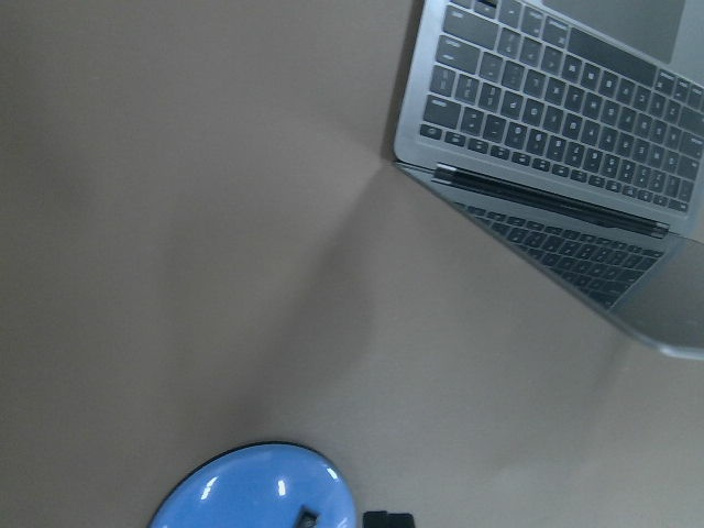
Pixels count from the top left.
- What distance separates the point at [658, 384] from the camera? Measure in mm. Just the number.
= 480
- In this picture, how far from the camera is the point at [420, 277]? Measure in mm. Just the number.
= 358
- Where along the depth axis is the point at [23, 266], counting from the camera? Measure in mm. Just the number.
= 263
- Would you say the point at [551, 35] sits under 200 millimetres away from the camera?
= No
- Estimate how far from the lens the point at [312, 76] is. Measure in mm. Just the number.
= 303
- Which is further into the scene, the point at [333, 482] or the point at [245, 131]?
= point at [333, 482]
